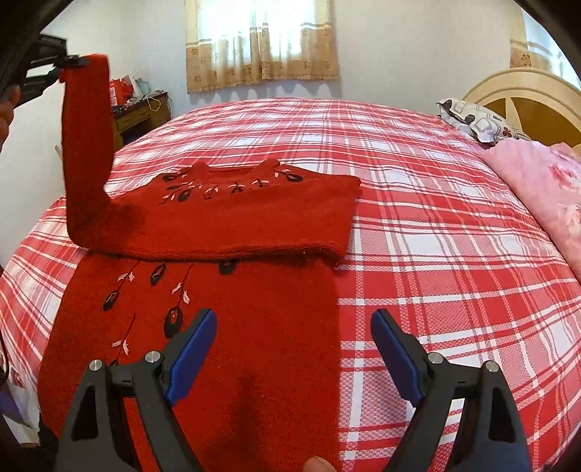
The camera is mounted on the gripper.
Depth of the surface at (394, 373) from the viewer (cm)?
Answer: About 7.8 cm from the camera.
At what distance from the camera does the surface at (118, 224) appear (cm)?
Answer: That's 23.9 cm.
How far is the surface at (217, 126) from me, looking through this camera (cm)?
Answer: Approximately 61.3 cm.
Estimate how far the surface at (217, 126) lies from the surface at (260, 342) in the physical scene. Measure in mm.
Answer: Around 689 mm.
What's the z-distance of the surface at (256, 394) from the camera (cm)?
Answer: 12.0 cm.
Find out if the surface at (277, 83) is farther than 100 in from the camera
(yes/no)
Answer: No.
